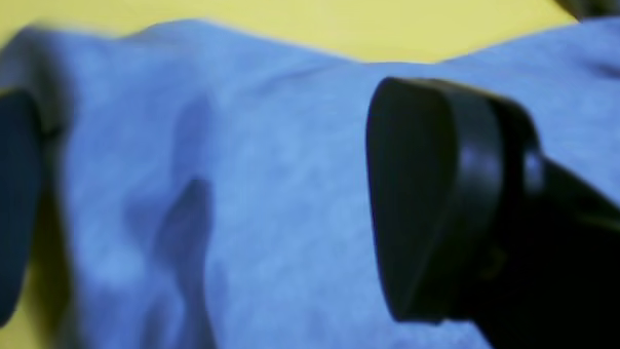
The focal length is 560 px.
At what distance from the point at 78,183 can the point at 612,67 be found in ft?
1.05

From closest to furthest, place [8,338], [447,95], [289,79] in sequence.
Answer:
1. [447,95]
2. [8,338]
3. [289,79]

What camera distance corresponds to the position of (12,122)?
0.09m

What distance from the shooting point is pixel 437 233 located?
7.9 cm

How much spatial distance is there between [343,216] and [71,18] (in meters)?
0.14

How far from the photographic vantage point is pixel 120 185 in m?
0.20

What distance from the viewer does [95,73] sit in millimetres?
200

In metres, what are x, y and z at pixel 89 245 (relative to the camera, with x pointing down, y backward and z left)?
(0.025, -0.186, 0.077)

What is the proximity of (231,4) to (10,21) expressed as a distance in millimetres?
96

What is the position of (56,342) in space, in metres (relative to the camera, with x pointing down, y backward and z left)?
(0.057, -0.180, 0.086)

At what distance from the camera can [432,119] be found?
82 mm

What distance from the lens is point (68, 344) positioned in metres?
0.18

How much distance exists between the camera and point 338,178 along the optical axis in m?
0.24

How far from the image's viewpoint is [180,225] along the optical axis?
0.20m

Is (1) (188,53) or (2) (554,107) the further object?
(2) (554,107)

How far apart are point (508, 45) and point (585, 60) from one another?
5.5 centimetres

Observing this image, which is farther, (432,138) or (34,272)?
(34,272)

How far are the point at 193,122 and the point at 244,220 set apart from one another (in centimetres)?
4.4

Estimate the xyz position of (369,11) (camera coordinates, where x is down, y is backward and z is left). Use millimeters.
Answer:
(-84, -293, -29)

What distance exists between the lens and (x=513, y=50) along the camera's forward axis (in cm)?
33.4

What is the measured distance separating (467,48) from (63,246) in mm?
239

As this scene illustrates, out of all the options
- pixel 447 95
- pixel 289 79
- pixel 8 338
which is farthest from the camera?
pixel 289 79

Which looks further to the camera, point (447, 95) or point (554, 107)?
point (554, 107)
